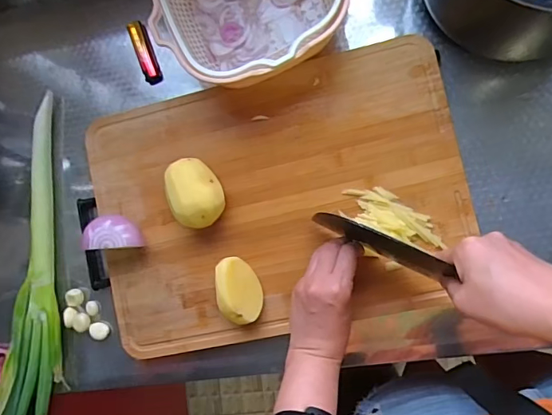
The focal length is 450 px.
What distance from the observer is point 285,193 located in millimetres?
542

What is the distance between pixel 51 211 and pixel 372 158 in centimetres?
42.1

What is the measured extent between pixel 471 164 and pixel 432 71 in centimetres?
11.7

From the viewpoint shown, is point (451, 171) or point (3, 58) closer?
point (451, 171)

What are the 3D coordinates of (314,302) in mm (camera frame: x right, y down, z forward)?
(39, 95, 450)

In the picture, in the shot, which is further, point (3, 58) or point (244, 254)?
point (3, 58)

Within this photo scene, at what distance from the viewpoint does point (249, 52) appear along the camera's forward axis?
1.798 feet

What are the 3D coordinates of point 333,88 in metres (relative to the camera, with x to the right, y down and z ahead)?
(0.069, -0.143, 0.540)

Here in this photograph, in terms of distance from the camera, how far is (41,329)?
22.82 inches

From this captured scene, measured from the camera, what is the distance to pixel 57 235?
2.000ft

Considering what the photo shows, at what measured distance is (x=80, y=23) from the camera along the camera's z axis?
931 millimetres

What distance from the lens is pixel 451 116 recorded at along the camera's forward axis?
51.9cm

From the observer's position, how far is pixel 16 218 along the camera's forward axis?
0.708 m

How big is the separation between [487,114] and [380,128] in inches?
4.95

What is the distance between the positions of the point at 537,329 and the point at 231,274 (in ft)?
1.002

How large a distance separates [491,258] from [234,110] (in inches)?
13.48

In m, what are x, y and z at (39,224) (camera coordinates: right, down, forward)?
(-0.306, 0.022, 0.580)

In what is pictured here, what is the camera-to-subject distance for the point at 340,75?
540 millimetres

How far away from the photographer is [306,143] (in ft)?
1.771

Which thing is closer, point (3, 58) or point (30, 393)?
point (30, 393)

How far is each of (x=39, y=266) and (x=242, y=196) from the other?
0.920ft

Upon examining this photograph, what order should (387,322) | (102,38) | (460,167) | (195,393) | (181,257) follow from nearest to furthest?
(460,167)
(181,257)
(387,322)
(102,38)
(195,393)

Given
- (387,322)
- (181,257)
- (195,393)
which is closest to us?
(181,257)
